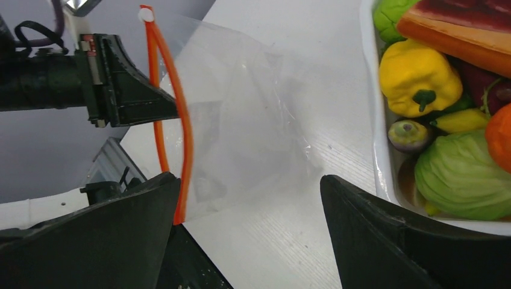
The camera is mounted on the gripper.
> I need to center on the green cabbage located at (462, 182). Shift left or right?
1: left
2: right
2: right
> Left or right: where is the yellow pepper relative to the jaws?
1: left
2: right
2: right
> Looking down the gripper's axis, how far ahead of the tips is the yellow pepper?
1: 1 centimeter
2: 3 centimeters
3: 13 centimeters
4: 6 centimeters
3: 13 centimeters
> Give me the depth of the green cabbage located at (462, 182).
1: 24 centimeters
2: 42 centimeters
1: 24 centimeters
